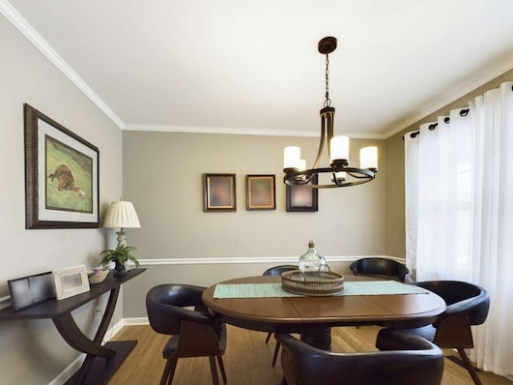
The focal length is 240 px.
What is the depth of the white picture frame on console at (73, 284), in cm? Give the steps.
Endpoints: (54, 285), (88, 279)
Actual size: about 23.4 cm
Size in pixels = sqrt((88 - 54)^2 + (285 - 279)^2) = 35 px
Distance = focal length * actual size / size in pixels = 240 * 23.4 / 35 = 160.5 cm
